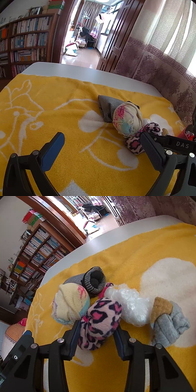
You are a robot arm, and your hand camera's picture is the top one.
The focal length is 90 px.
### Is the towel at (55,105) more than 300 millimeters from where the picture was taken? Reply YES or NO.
NO.

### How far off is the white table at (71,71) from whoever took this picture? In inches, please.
15.3

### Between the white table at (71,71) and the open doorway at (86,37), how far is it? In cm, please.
421.5

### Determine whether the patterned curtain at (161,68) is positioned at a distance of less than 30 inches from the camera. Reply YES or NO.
YES.

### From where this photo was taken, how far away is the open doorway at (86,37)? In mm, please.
3618

